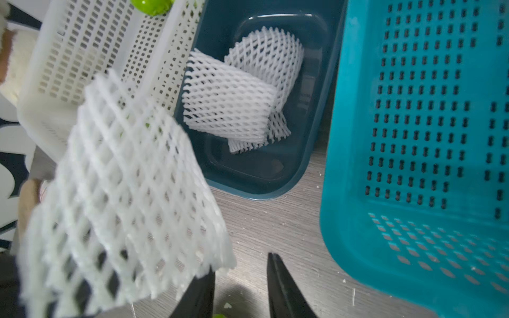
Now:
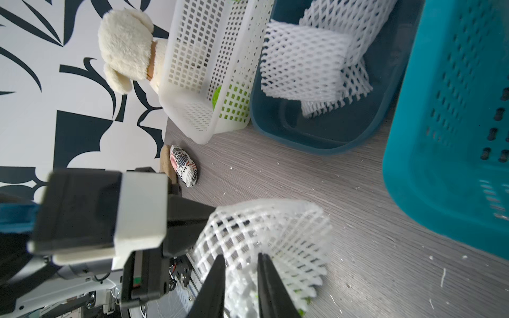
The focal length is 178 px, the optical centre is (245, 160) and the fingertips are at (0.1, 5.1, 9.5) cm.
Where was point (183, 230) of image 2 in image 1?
out of view
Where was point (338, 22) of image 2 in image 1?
[261, 69]
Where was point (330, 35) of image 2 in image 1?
[258, 82]
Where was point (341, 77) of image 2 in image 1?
[268, 123]
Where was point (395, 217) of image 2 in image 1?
[316, 248]
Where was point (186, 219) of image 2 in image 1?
out of view
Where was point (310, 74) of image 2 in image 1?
[240, 116]
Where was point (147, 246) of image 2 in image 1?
out of view
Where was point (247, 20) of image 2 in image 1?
[166, 40]
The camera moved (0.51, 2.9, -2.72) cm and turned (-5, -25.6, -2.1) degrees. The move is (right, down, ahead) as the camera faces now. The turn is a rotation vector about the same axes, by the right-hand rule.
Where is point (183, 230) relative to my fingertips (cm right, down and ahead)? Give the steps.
Match in image 1: out of view, so can't triangulate
Depth by eye: about 14.4 cm
Right of the camera: about -5.0 cm
Down from the camera: about 5.3 cm
From the fingertips = (right, down, depth) - fingertips = (-5.0, 5.3, 14.4) - (0.1, 5.1, 9.5) = (-5.1, 0.2, 4.9) cm
Would the fingertips close on that exact spot? no
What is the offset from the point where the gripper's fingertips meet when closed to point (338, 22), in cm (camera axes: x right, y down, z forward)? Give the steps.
Match in image 1: (261, 69)
Lens distortion: small
With the camera's turn undone = (261, 69) rotated by (5, 25.6, 2.1) degrees = (359, 33)
Disparity in x = 359 - 338 = 21 px
Pixels from centre = 359 - 245 = 114 px
Depth = (focal length * move right - pixels from centre * move ahead) / disparity = (178 * 0.51 - 114 * (-2.72)) / 21 = (90.78 - (-310.08)) / 21 = 400.86 / 21 = 19.1 cm
Right of the camera: about 9.9 cm
Down from the camera: about -13.8 cm
From the fingertips = (right, down, depth) - fingertips = (9.9, -13.8, 19.1) - (0.1, 5.1, 9.5) = (9.8, -18.9, 9.6) cm
Would the fingertips close on that exact spot? no
